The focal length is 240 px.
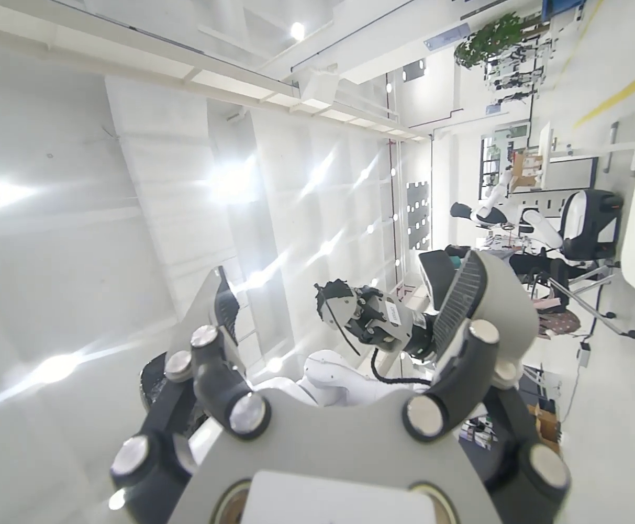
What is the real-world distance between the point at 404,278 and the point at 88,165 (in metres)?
8.115

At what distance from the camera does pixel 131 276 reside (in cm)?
317.7

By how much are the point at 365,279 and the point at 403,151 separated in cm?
436.0

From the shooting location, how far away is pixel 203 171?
10.754 ft

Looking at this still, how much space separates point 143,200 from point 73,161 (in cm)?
68.3

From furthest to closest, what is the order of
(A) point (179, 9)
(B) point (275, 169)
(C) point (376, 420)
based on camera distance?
(B) point (275, 169) > (A) point (179, 9) > (C) point (376, 420)

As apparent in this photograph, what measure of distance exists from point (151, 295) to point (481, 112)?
783.7 centimetres

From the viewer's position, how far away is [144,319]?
3382 millimetres

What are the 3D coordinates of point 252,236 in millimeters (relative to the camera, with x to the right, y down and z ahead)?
(-1144, -472, 4351)

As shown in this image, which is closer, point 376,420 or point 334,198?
point 376,420

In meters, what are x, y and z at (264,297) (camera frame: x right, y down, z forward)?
(-1.008, 0.686, 4.794)

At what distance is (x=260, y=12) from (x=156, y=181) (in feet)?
10.402

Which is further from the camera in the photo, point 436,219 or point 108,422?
point 436,219

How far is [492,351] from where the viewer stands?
7.2cm

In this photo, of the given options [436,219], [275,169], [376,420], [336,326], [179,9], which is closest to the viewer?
[376,420]

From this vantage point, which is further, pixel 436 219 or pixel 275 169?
pixel 436 219

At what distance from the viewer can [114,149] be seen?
2864 mm

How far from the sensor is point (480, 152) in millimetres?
5719

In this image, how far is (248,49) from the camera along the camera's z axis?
3252 millimetres

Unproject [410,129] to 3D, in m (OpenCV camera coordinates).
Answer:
(2.725, -3.874, 6.325)

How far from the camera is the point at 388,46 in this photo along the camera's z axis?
2540mm

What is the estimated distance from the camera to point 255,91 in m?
2.982

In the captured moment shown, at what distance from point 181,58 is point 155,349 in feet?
11.556
